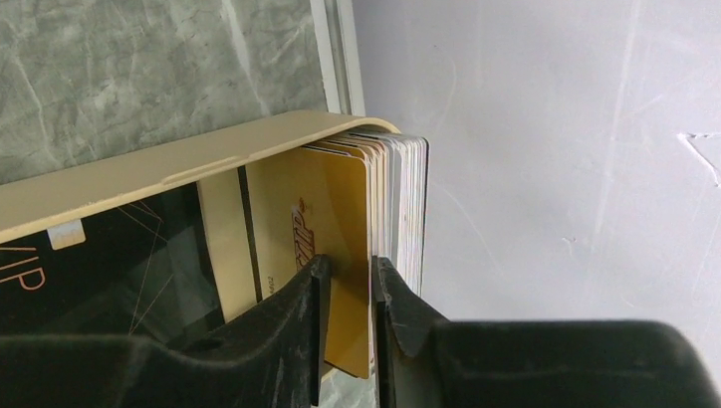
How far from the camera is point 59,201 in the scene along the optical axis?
0.322 ft

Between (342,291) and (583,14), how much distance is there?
0.145 metres

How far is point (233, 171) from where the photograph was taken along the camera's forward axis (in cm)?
16.3

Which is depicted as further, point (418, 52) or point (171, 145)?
point (418, 52)

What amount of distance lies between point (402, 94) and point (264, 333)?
0.191 meters

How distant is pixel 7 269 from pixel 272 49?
11.3 centimetres

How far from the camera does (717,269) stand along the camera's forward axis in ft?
0.587

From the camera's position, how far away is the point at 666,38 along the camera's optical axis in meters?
0.157

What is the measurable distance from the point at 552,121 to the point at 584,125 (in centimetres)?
1.4

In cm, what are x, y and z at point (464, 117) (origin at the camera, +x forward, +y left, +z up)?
(22.9, -5.5, 4.6)

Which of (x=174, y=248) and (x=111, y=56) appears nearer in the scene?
(x=111, y=56)

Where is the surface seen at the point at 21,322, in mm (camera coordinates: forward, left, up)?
(122, 96, -34)

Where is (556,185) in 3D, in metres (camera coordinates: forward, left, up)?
(0.211, -0.097, 0.009)

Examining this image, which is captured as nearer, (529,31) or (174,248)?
(174,248)

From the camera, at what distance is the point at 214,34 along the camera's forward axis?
152 millimetres

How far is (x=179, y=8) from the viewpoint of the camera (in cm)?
14.1

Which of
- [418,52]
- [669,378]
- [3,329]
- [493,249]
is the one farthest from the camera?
[493,249]

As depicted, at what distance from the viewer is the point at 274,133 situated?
14.5 centimetres

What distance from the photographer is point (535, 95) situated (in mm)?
199

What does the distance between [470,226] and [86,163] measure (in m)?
0.198

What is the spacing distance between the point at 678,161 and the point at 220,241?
7.30 inches

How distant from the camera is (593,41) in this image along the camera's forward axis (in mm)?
174

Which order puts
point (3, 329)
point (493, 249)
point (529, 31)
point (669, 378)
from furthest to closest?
point (493, 249) > point (529, 31) > point (3, 329) > point (669, 378)
